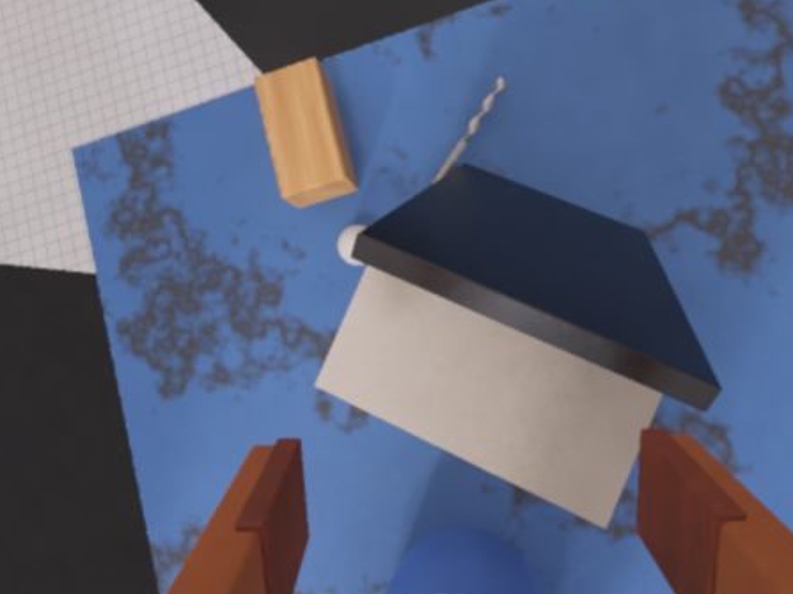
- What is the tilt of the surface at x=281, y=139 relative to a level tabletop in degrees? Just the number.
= 0
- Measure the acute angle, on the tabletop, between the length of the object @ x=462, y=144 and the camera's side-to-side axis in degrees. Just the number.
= 57
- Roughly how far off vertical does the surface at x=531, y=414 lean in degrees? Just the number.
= 90
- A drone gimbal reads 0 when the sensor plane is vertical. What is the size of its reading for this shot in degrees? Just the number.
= 81
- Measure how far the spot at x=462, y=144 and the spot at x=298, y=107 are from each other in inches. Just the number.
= 4
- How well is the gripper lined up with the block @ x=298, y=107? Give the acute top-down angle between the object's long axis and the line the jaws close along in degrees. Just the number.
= 77
